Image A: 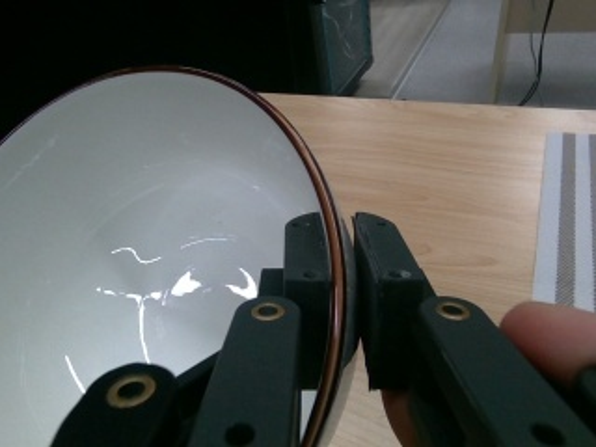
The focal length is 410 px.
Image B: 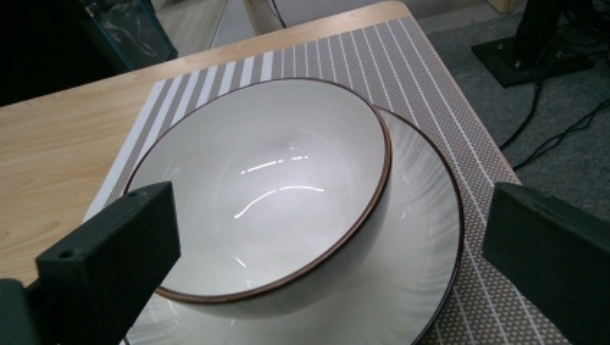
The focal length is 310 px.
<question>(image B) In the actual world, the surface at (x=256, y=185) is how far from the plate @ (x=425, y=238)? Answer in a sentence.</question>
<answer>distance from the surface at (x=256, y=185) to the plate @ (x=425, y=238) is roughly 0.106 metres</answer>
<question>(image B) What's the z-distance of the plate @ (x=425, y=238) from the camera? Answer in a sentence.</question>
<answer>From the lens, the plate @ (x=425, y=238) is about 0.152 metres away.</answer>
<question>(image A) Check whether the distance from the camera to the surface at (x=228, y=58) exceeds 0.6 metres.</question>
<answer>Yep.</answer>
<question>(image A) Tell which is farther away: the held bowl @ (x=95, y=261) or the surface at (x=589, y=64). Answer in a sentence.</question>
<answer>Measured from the camera, the farther of the held bowl @ (x=95, y=261) and the surface at (x=589, y=64) is the surface at (x=589, y=64).</answer>
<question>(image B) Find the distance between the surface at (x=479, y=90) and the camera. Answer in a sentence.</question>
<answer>The camera is separated from the surface at (x=479, y=90) by 1.188 metres.</answer>
